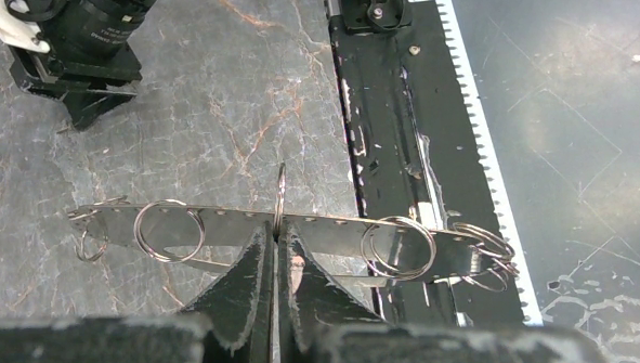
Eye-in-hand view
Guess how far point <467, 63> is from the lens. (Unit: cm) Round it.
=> Roughly 47 cm from the viewpoint.
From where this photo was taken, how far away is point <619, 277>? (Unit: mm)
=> It's about 404 mm away.
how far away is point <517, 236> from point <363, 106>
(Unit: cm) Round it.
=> It's about 18 cm.
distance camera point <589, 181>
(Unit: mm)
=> 434 mm.
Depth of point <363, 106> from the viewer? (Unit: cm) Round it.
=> The depth is 45 cm.
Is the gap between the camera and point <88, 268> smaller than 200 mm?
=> no
